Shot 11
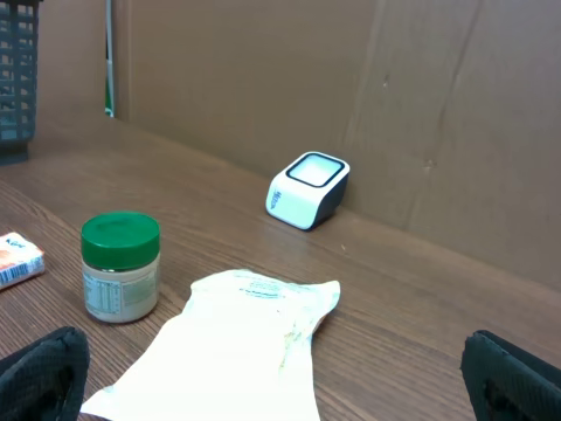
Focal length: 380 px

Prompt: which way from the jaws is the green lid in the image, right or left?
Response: left

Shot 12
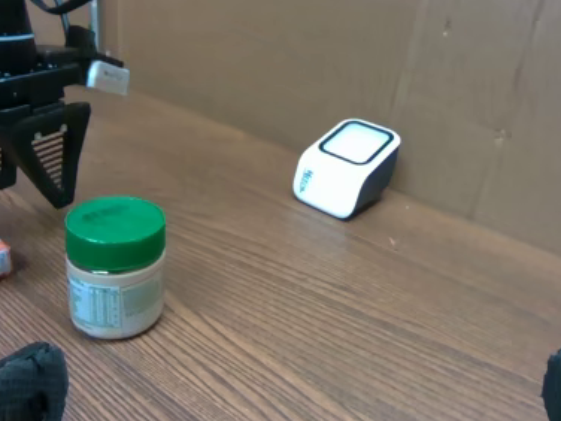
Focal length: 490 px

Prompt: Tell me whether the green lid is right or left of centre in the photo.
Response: left

